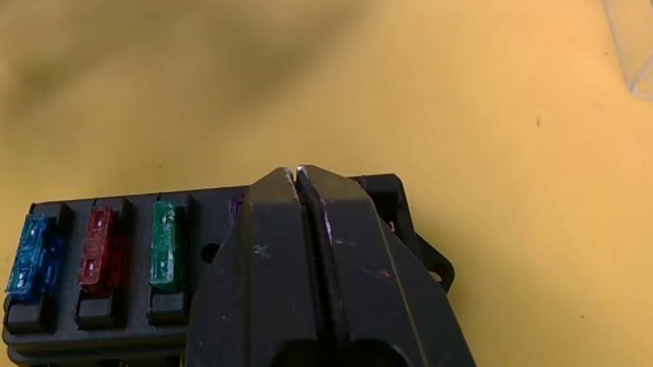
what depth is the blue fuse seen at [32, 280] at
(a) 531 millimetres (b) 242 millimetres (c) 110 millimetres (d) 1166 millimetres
c

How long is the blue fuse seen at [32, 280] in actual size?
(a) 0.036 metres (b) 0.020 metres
b

